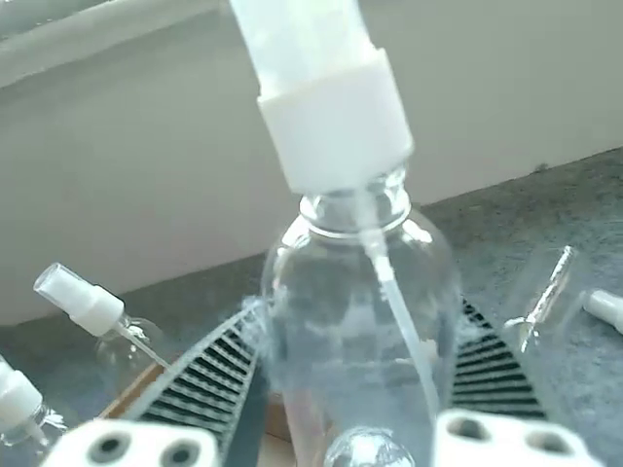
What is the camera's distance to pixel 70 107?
16.11 inches

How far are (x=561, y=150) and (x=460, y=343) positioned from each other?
0.427 meters

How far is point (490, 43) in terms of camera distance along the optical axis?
0.400 metres

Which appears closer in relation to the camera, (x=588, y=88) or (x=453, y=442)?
(x=453, y=442)

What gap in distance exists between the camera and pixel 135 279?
50.2cm

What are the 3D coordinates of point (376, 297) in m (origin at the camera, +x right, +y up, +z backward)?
(0.014, -0.014, -0.095)

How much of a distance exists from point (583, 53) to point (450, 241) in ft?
0.708

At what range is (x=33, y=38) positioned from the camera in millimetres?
352

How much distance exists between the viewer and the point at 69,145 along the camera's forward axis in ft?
1.400

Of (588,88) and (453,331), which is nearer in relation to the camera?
(453,331)

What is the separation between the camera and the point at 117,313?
0.241 meters

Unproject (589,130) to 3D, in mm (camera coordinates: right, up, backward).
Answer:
(278, 102, -440)

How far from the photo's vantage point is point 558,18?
0.393m

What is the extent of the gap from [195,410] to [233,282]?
0.373 m

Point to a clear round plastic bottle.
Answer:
(355, 293)

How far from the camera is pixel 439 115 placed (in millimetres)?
429

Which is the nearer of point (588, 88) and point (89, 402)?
point (89, 402)
